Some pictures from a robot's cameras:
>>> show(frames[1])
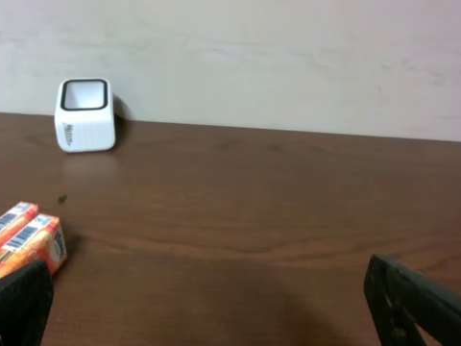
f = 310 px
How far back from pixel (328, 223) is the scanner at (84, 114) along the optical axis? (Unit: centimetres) 7.0 centimetres
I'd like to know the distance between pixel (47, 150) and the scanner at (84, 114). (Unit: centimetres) 9.0 centimetres
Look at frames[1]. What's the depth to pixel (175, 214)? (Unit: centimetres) 37.2 centimetres
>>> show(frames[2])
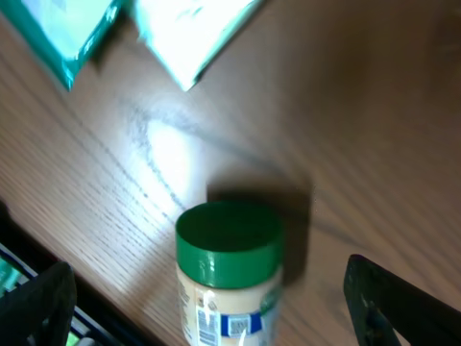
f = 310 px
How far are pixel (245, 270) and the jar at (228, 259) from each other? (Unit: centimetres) 1.1 centimetres
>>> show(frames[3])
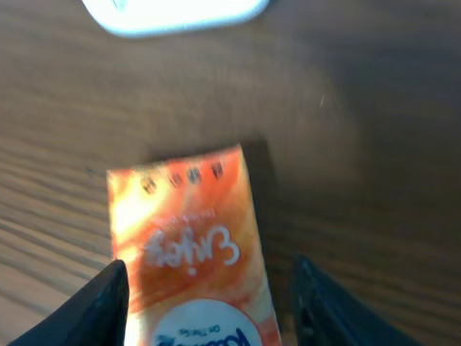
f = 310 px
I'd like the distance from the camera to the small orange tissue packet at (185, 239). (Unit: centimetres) 9.9 centimetres
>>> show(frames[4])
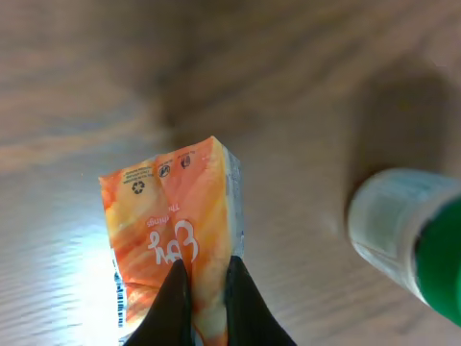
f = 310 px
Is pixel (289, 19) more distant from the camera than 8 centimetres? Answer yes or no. yes
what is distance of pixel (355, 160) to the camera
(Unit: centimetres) 21.5 centimetres
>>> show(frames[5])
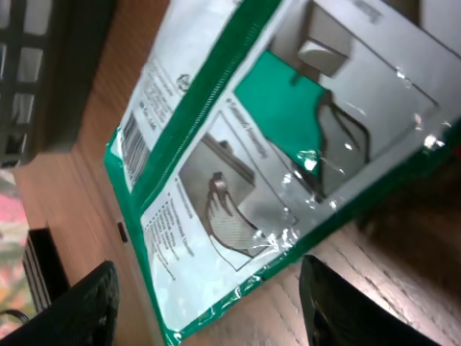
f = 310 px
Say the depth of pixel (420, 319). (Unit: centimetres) 10.1 centimetres
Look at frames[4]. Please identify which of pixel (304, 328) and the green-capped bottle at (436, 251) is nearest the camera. the green-capped bottle at (436, 251)
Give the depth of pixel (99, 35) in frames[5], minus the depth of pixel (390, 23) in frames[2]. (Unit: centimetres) 6.0 centimetres
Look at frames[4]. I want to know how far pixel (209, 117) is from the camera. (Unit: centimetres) 19.3 centimetres
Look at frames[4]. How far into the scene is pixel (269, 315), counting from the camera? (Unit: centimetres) 6.3 centimetres
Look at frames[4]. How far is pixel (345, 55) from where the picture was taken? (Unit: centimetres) 20.3 centimetres
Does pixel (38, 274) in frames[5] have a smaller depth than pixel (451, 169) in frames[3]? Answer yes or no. no
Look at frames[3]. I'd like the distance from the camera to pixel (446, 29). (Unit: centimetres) 14.6 centimetres
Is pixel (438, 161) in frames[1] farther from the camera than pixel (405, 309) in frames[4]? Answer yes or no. yes
